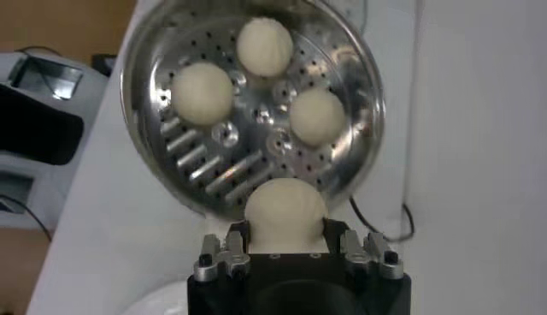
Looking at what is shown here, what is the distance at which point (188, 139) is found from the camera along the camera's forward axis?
0.353 meters

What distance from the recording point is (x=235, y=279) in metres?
0.145

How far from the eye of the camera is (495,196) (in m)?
0.601

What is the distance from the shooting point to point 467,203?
0.585 meters

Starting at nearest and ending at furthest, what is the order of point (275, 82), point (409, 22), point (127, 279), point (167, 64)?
point (167, 64), point (275, 82), point (127, 279), point (409, 22)

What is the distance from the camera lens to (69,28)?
47.34 inches

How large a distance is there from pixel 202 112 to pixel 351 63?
0.684ft

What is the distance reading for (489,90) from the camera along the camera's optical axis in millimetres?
658

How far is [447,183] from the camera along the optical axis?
0.583 meters

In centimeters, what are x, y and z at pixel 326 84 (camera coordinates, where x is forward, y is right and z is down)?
(41.1, 7.4, -11.4)

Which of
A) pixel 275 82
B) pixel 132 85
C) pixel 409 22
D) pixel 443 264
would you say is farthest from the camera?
pixel 409 22

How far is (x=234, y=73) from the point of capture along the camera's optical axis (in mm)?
384

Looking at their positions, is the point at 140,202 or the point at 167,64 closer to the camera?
the point at 167,64

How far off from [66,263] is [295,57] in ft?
1.512

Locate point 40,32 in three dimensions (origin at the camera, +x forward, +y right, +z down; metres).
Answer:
(1.174, -0.989, -0.545)

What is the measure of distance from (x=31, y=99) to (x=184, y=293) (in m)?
0.764

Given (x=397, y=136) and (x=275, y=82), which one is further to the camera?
(x=397, y=136)

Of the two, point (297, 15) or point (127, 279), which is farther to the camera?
point (127, 279)

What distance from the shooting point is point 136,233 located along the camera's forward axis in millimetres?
450

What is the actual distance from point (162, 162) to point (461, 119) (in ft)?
2.064

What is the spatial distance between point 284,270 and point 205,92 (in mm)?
240

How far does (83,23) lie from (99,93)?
0.507 m

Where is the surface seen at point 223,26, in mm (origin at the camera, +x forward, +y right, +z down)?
(390, -73, -189)
